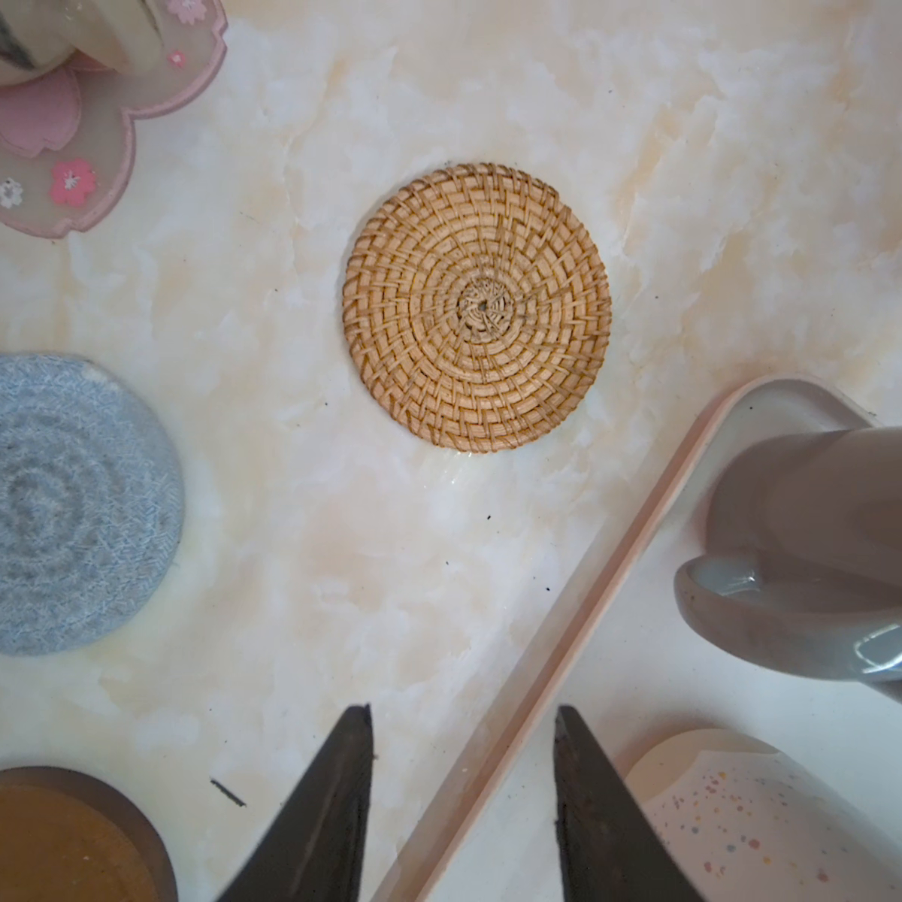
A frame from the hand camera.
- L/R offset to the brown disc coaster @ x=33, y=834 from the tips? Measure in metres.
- left 0.151 metres
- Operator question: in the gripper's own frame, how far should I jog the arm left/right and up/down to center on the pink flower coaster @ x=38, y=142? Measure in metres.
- left 0.161 metres, then up 0.097 metres
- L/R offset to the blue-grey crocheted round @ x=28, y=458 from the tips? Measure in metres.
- left 0.158 metres
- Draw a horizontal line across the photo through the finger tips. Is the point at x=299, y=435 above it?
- yes
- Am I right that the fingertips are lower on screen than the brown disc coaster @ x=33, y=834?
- no
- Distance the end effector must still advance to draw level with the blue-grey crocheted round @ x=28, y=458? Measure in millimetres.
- 105 millimetres
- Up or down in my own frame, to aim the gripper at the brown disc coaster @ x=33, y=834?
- down
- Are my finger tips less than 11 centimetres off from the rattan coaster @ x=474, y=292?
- no
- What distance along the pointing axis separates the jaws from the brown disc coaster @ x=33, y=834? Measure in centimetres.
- 4.3 centimetres
